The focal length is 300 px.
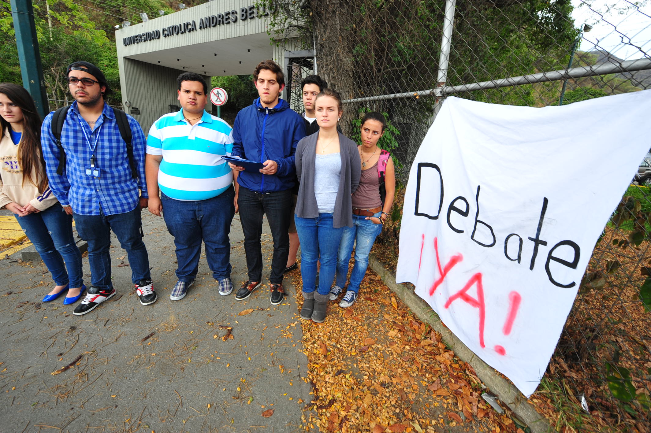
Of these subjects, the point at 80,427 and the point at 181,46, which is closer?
the point at 80,427

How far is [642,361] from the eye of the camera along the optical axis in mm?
1876

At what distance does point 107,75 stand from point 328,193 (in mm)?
25901

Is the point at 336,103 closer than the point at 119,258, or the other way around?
the point at 336,103

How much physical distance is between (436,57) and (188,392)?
14.8 feet

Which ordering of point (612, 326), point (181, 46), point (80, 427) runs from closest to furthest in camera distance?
point (80, 427) < point (612, 326) < point (181, 46)

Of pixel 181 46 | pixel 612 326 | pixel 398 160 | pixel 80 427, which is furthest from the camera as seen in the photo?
pixel 181 46

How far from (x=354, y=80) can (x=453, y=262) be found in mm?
2987

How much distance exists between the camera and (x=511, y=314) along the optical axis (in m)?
1.86

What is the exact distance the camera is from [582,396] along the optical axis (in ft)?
6.11

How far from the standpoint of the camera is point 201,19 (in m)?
11.1

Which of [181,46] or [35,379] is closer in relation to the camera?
[35,379]

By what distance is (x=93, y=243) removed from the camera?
274 centimetres

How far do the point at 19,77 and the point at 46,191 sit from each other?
946 inches

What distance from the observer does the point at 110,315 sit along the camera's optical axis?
277 centimetres

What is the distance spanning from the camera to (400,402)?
206cm

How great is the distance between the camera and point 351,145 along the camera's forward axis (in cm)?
241

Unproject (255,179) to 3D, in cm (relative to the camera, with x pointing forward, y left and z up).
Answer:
(271, 64, 33)

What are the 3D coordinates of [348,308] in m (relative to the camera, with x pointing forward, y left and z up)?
(3.02, -0.24, -0.93)

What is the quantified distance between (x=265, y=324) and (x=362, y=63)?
11.3 feet

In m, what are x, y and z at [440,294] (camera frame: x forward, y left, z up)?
(2.41, -0.93, -0.63)

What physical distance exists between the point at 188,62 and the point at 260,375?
56.7 ft

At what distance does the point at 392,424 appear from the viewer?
6.29 ft
